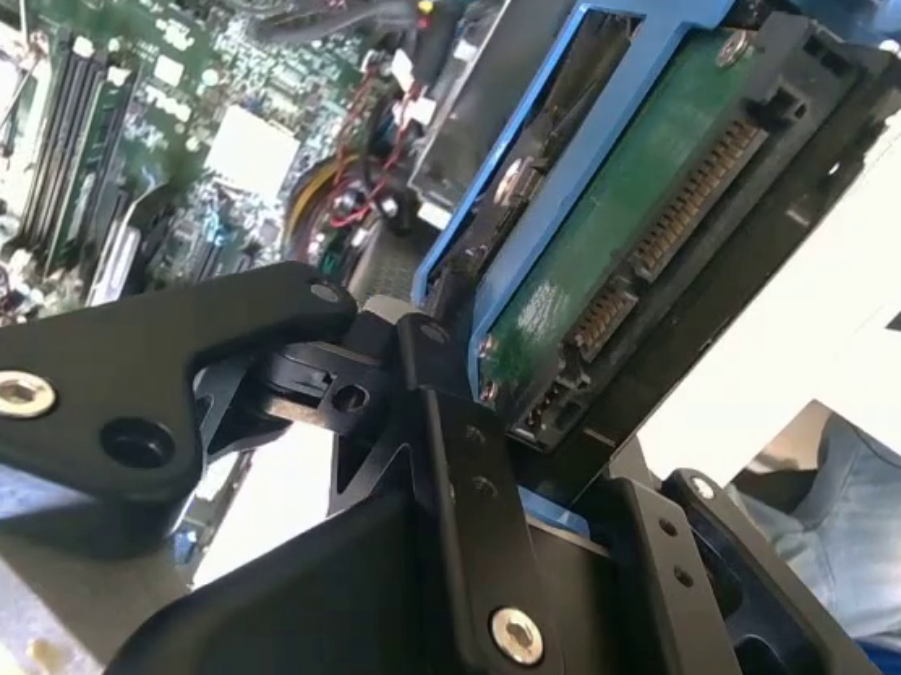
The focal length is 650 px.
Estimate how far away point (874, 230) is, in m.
0.453
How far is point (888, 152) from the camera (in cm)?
42.5
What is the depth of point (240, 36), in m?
0.364
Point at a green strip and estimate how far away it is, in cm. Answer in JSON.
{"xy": [694, 91], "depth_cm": 9.5}
